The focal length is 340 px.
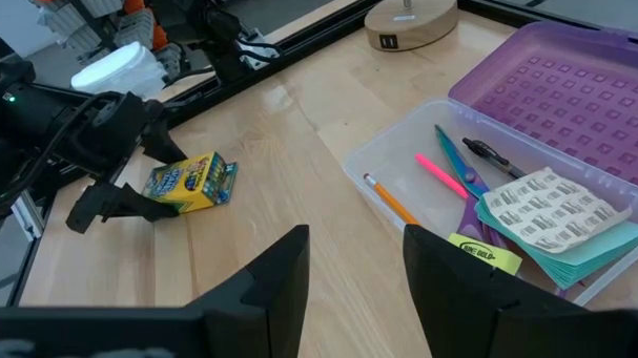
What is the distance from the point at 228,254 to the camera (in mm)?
349

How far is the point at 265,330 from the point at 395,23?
51.7 cm

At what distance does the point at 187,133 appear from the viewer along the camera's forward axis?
21.60 inches

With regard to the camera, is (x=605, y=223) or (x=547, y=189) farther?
(x=547, y=189)

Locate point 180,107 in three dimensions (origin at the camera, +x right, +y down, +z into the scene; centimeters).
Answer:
(-23.2, -11.9, 56.9)

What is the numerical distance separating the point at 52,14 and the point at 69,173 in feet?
6.84

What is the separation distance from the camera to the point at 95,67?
1.84 meters

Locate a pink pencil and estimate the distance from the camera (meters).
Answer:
(439, 171), 0.317 meters

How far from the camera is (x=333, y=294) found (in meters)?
0.28

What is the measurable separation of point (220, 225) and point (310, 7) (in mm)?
3089

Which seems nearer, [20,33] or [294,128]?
[294,128]

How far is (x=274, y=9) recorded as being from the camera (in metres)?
3.32

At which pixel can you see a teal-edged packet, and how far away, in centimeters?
[558, 225], 22.3 centimeters

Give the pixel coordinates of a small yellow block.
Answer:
(485,254)

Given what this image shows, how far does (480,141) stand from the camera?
0.32 metres

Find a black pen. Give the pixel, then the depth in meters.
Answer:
(492, 158), 0.307 meters

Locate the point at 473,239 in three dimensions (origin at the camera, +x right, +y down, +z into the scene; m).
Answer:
(0.112, 0.044, 0.243)

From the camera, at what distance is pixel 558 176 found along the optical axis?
25.8 centimetres

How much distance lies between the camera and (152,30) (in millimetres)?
2401

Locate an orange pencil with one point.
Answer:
[390, 203]

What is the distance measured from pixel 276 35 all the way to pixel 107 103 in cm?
39.3

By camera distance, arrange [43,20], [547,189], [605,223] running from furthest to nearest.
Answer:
[43,20] → [547,189] → [605,223]
